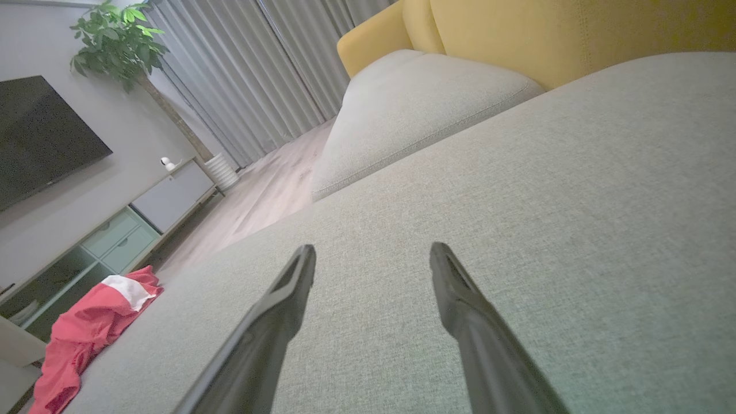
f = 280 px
Camera-to-spot at pixel column 118, row 242 range (metres)? Answer: 1.89 metres.
For this image, is the spot at pixel column 154, row 355 less than 0.1 metres away from the camera? Reply YES or NO. Answer: NO.
The spot at pixel column 629, row 95 from the spot at pixel column 89, row 72, distance (metres)? Answer: 3.71 metres.
